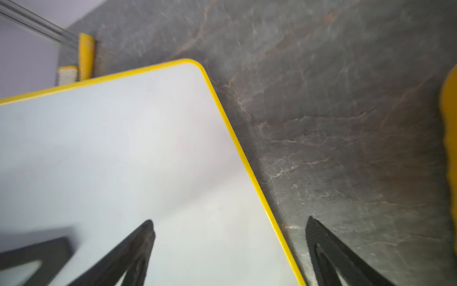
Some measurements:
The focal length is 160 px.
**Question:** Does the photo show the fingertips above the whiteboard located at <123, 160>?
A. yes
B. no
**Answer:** B. no

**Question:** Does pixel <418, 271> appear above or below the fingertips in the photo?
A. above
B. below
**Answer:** B. below

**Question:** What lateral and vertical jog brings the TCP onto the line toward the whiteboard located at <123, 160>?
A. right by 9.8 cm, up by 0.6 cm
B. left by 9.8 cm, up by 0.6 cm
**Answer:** B. left by 9.8 cm, up by 0.6 cm

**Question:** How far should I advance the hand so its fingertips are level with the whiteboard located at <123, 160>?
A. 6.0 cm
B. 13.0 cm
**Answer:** A. 6.0 cm

